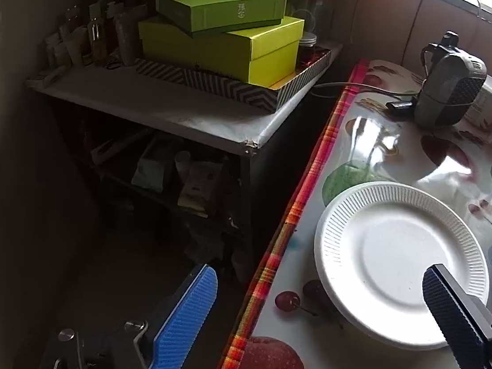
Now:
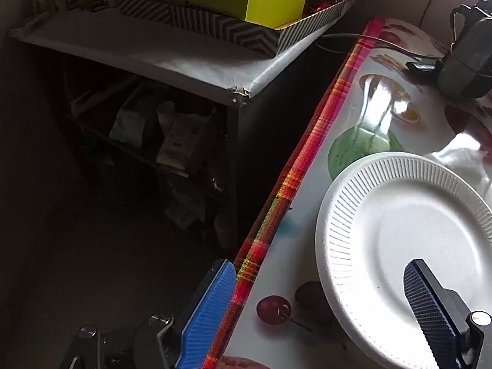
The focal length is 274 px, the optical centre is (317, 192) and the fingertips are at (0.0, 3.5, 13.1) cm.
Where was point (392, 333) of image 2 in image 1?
[378, 314]
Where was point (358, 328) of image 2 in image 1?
[351, 312]
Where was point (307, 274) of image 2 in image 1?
[310, 275]
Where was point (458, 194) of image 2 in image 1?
[430, 209]
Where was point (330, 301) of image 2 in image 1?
[329, 293]
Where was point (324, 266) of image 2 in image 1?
[322, 268]
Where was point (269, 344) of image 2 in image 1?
[285, 326]
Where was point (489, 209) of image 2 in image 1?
[459, 218]
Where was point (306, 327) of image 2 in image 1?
[312, 312]
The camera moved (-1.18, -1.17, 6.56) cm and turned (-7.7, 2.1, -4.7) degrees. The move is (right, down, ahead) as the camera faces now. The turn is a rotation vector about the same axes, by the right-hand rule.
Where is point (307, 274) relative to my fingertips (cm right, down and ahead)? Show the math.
Same point in image 1: (310, 275)
Lens distortion: small
Without the rotation = (310, 275) rotated by (7.7, -2.1, 4.7) degrees = (295, 235)
Parallax in y = 235 - 274 = -39 px
Pixels from centre = 235 - 192 = 43 px
Depth = (focal length * move down - pixels from centre * move ahead) / parallax = (274 * (-1.17) - 43 * 6.56) / (-39) = (-320.58 - 282.08) / (-39) = -602.66 / (-39) = 15.5 cm
Right of the camera ≈ -0.6 cm
Down from the camera ≈ 4.8 cm
From the fingertips = (right, down, depth) - fingertips = (-0.6, 4.8, 15.5) - (0.0, 3.5, 13.1) = (-0.6, 1.3, 2.4) cm
Between the fingers? no
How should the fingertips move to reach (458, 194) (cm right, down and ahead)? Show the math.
Same point in image 1: (430, 209)
Lens distortion: too large to triangulate
Estimated depth ≈ 21.8 cm
Right of the camera ≈ 12.4 cm
Down from the camera ≈ 0.2 cm
From the fingertips = (right, down, depth) - fingertips = (12.4, 0.2, 21.8) - (0.0, 3.5, 13.1) = (12.4, -3.3, 8.7) cm
Between the fingers? no
